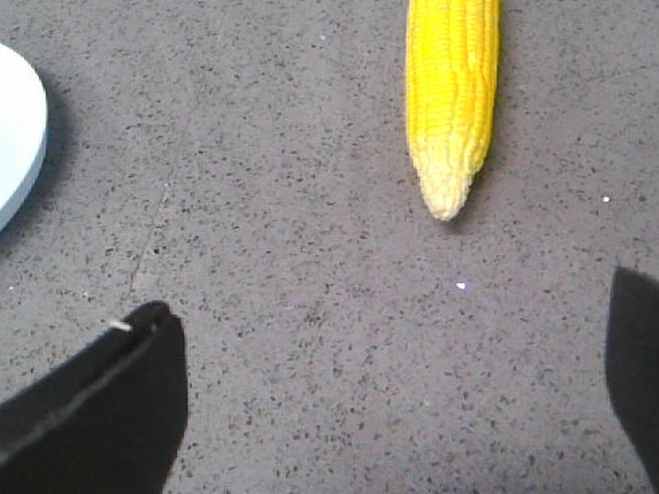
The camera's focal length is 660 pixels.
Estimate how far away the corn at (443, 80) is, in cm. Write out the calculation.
Actual size ≈ 4.5 cm
Opposite edges: (407, 80), (495, 80)
Size in the image = 495 - 407 = 88 px
Depth = focal length * actual size / size in the image = 660 * 4.5 / 88 = 33.8 cm
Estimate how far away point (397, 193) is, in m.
0.329
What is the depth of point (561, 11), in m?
0.415
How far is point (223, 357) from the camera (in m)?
0.279
